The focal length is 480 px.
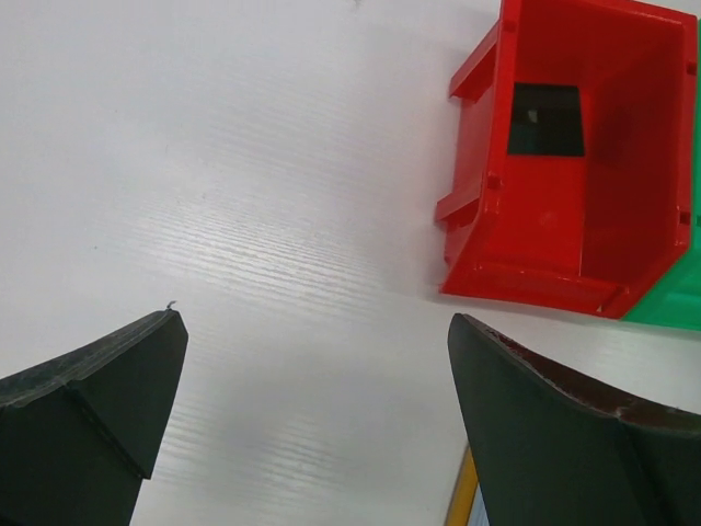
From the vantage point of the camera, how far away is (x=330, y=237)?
31.2cm

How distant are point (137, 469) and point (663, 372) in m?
0.362

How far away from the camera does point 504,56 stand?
0.266m

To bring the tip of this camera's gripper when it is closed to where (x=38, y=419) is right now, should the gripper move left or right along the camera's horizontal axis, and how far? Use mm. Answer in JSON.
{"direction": "left", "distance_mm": 39}

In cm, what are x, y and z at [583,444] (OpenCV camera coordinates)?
(3.4, 2.7, 7.0)

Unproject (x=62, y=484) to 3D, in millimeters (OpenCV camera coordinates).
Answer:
(-51, 39, 81)

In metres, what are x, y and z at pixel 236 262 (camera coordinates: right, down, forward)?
(-0.073, 0.000, 0.299)

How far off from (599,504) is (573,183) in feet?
1.056

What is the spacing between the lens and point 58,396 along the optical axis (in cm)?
8.0

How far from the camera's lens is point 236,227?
302 mm

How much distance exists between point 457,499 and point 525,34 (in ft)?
0.990

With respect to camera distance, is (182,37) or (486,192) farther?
(182,37)

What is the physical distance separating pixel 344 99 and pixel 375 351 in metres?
0.171

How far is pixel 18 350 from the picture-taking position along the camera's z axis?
0.885ft

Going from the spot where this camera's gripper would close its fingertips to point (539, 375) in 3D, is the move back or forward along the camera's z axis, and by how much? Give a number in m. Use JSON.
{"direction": "back", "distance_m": 0.056}

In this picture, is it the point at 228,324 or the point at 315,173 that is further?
the point at 315,173

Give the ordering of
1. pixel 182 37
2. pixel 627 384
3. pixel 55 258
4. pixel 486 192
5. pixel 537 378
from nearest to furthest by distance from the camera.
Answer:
pixel 537 378 → pixel 486 192 → pixel 55 258 → pixel 182 37 → pixel 627 384

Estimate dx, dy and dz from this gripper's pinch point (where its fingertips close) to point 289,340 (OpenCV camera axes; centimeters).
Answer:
(-2.7, 3.1, 15.1)

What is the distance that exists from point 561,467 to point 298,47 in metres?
0.314

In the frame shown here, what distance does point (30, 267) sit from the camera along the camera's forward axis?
276 millimetres

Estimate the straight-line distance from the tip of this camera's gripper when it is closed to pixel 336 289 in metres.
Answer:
0.160

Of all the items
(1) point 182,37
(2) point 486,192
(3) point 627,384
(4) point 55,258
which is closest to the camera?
(2) point 486,192

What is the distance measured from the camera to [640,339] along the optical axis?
345 mm

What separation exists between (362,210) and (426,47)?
0.130m

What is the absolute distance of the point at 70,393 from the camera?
8.3 centimetres

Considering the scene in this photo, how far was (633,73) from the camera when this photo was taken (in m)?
0.326

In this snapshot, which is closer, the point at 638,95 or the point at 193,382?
the point at 193,382
